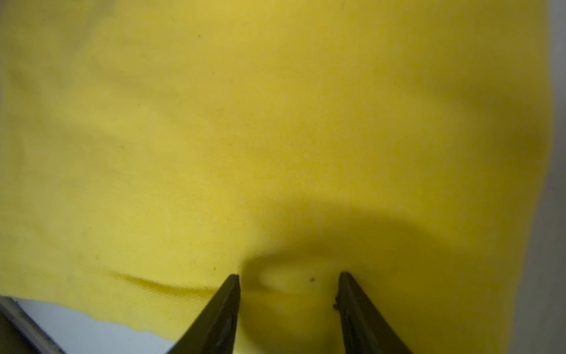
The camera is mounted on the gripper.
Compare the point at (401, 109) with the point at (197, 33): which one is closer to the camera? -> point at (401, 109)
Which one is more distant from the lens: the point at (306, 191) or the point at (80, 144)? -> point at (80, 144)
I want to know how far the point at (408, 185) is from the camera. Use mm. -> 92
dist the point at (130, 205) to the point at (306, 191)? Use mm. -> 100
